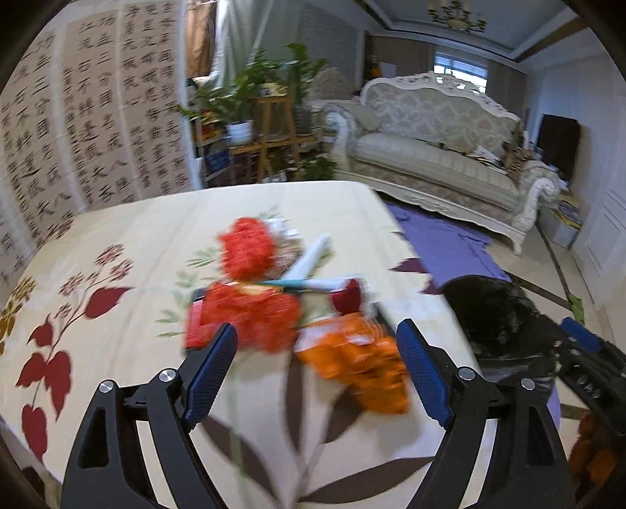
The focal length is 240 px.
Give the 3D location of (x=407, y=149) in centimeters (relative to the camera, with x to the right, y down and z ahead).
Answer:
(62.5, -78.4, 143.8)

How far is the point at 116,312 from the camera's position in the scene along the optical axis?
0.201 m

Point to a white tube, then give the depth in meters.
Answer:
[313,254], 0.269 meters

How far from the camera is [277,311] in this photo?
18.5 cm

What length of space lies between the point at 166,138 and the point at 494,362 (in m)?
1.426

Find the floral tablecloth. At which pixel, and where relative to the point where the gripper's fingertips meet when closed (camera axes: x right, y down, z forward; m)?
[117,235], offset (-0.353, -0.083, 0.185)

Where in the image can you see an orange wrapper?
[355,363]

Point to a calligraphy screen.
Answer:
[98, 129]

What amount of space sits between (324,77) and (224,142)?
2.480 metres

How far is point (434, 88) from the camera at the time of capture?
1.596 meters

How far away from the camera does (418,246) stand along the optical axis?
1.333 m

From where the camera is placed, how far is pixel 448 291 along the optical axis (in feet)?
1.149

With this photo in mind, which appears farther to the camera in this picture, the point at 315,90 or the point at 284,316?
the point at 315,90

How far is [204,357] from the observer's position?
8.3cm

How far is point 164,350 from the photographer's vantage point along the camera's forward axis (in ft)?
0.589

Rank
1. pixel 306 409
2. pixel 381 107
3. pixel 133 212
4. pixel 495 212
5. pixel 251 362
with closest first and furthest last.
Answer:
1. pixel 306 409
2. pixel 251 362
3. pixel 133 212
4. pixel 495 212
5. pixel 381 107

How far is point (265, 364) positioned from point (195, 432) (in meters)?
0.084

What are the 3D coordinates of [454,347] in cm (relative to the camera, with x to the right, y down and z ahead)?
(13.1, 7.9, 19.0)

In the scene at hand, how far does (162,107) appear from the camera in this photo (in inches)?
30.03

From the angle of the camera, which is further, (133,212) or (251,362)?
(133,212)

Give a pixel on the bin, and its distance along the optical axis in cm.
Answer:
(504, 316), 34.5 cm

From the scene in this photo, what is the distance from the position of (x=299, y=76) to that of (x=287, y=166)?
63.0cm
